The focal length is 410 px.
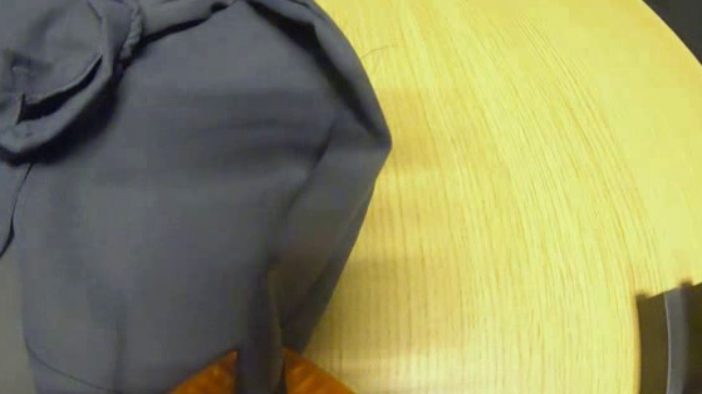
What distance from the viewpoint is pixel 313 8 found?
0.222 m

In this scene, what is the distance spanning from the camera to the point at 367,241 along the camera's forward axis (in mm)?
178

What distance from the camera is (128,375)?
0.425 ft

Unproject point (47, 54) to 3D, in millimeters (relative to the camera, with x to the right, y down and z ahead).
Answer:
(-186, -106, 187)

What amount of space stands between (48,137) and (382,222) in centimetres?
17.7

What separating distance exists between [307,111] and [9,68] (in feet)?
0.601

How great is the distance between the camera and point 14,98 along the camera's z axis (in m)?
0.162

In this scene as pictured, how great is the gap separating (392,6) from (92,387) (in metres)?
0.321

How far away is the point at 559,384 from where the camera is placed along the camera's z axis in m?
0.147

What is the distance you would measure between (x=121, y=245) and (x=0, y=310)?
0.079 metres

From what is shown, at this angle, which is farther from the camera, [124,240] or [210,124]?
[210,124]

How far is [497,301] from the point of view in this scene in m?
0.167

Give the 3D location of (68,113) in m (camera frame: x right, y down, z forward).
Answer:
(-0.147, -0.051, 0.171)

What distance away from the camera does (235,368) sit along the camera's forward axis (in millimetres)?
125

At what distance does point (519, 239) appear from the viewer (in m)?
0.183

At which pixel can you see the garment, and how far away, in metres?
[146, 203], 0.172 metres

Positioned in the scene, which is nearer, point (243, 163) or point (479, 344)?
point (479, 344)

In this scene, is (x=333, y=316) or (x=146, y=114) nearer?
(x=333, y=316)
